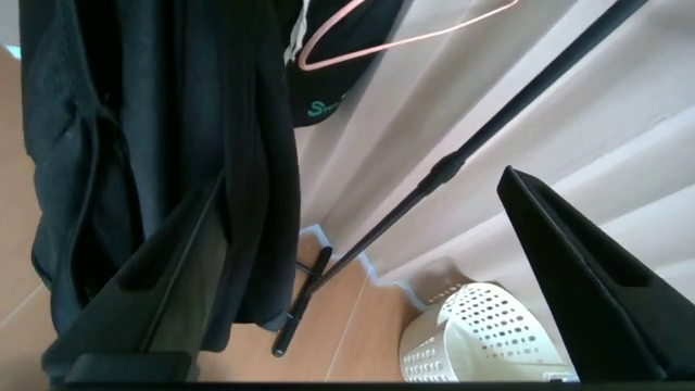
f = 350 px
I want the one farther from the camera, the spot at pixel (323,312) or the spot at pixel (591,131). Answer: The spot at pixel (323,312)
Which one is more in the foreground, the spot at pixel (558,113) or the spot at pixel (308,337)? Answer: The spot at pixel (558,113)
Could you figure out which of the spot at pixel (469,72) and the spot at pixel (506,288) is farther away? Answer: The spot at pixel (506,288)
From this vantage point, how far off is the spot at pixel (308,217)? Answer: Approx. 47.5 inches
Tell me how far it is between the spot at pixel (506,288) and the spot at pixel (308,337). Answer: Approx. 25.3 inches
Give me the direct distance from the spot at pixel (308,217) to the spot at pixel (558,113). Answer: Approx. 31.5 inches
